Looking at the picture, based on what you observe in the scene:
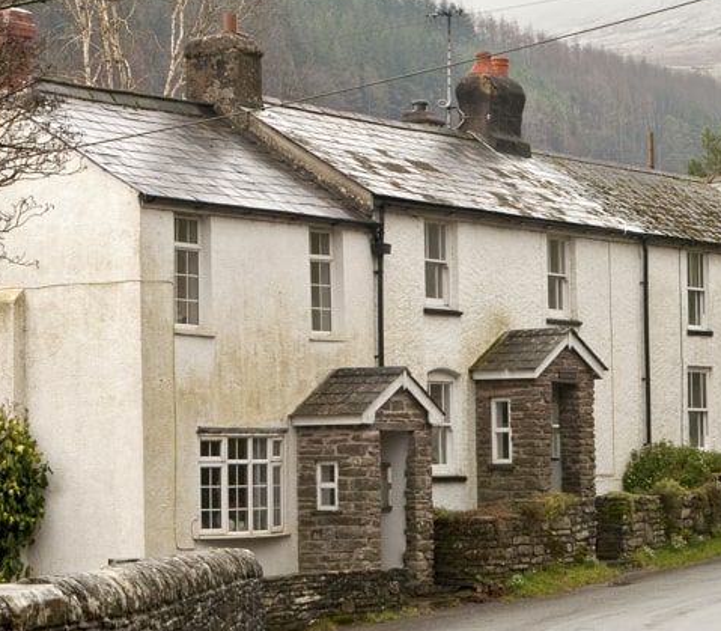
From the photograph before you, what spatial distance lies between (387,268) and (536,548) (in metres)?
5.35

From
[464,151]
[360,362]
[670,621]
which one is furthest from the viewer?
[464,151]

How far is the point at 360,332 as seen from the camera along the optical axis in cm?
3012

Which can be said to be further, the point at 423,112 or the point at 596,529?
the point at 423,112

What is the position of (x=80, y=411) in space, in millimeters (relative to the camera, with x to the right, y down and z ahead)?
(-3961, 1363, 26935)

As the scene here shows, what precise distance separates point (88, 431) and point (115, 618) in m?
14.9

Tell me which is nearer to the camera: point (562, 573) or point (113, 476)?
point (113, 476)

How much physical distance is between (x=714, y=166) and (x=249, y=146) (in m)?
48.5

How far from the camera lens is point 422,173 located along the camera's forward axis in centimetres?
3283

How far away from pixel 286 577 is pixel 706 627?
6.22 m

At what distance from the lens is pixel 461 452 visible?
3252 cm

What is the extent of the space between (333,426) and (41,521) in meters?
4.51

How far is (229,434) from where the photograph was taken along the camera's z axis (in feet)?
90.7

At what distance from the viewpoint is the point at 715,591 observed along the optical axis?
29.0 metres

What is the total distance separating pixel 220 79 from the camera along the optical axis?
32111 mm

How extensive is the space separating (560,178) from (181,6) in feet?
36.4

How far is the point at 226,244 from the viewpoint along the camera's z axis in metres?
27.6

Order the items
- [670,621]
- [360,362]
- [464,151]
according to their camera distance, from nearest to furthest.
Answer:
1. [670,621]
2. [360,362]
3. [464,151]

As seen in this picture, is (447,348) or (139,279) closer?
(139,279)

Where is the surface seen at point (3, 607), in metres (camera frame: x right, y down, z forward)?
(-1.96, 1.61, 10.51)

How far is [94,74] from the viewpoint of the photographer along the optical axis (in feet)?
143

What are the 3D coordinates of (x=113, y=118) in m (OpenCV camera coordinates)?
(-3.81, -3.04, 29.26)

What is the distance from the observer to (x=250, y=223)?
2793 cm
